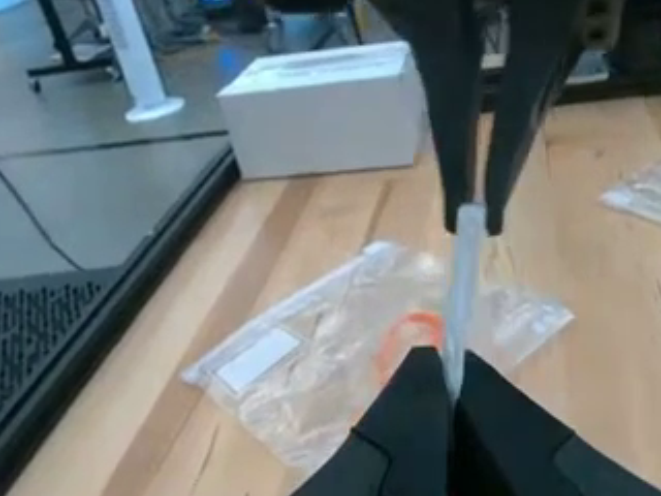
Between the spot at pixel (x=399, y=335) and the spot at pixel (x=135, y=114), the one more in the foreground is the spot at pixel (x=399, y=335).
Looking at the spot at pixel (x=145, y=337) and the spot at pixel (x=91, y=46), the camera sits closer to the spot at pixel (x=145, y=337).
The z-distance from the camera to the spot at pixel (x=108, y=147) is 3.140 meters.
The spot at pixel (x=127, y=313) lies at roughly 0.444 meters from the camera.
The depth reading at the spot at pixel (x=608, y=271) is 0.377 meters.
